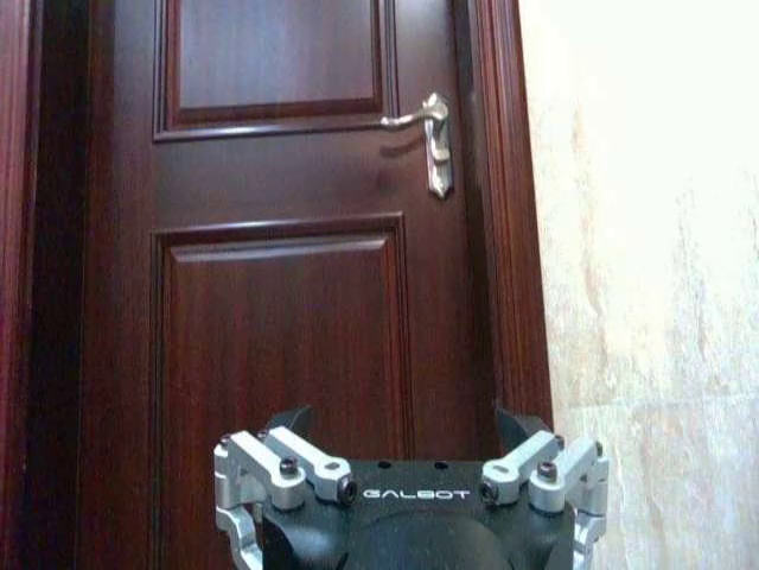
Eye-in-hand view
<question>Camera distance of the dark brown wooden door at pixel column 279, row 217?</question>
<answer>About 27 inches.</answer>
